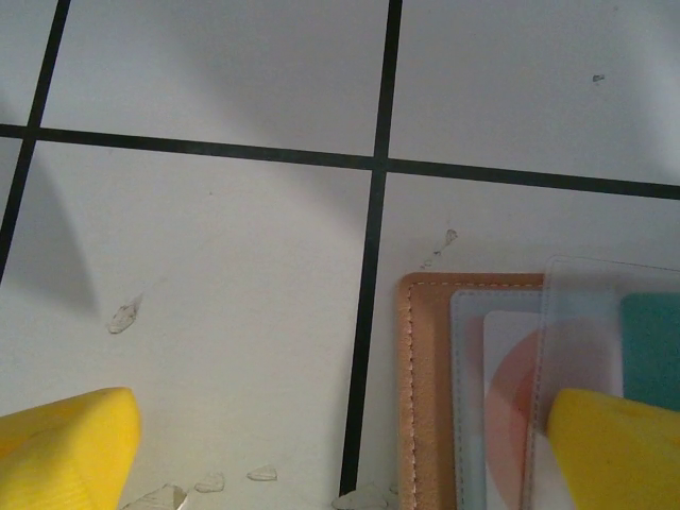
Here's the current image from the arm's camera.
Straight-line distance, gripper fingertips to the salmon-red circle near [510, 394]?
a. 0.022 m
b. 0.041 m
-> b. 0.041 m
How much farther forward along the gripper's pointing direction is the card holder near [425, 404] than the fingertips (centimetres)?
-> 0.7 cm.
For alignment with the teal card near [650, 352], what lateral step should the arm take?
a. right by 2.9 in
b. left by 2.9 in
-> a. right by 2.9 in
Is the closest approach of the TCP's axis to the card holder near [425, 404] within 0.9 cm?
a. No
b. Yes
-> a. No
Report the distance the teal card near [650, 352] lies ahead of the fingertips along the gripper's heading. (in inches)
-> 0.4 in.
